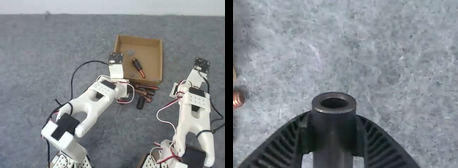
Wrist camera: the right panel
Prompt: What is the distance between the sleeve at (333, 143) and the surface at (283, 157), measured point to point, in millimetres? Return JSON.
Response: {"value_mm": 23}

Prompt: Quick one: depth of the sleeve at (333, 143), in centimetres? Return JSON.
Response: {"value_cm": 11.4}

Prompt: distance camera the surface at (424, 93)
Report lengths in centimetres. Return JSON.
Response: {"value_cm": 15.4}

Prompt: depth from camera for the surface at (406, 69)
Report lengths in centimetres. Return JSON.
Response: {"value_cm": 15.5}

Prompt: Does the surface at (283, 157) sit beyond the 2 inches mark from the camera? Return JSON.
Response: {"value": true}

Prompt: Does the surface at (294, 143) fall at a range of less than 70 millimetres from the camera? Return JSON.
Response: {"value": false}

